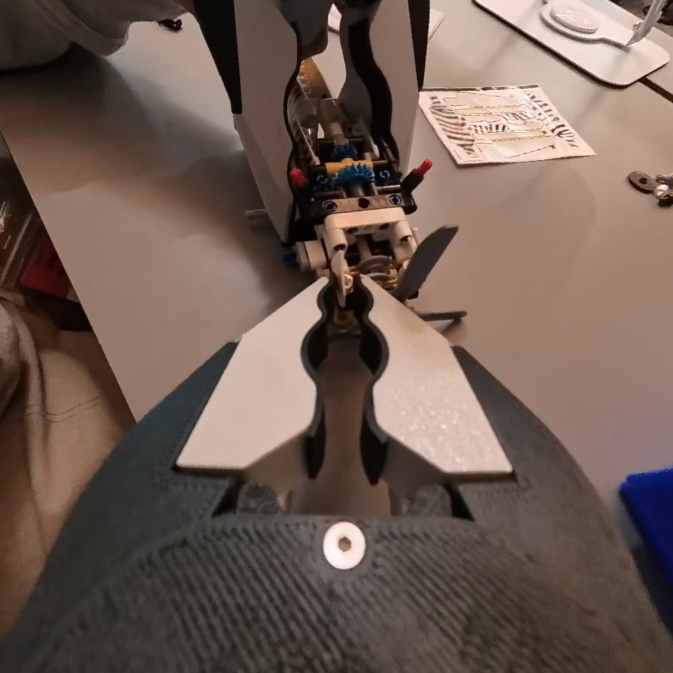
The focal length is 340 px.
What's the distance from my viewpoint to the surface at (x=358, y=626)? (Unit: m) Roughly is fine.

roughly 0.05 m

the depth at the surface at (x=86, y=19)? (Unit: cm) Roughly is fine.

roughly 20 cm

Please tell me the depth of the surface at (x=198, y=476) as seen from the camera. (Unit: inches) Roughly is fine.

roughly 3 in

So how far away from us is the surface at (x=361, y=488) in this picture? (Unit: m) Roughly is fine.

roughly 0.16 m

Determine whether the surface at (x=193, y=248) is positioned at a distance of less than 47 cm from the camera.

yep

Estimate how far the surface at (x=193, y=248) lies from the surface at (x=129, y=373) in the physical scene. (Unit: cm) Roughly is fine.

roughly 8 cm

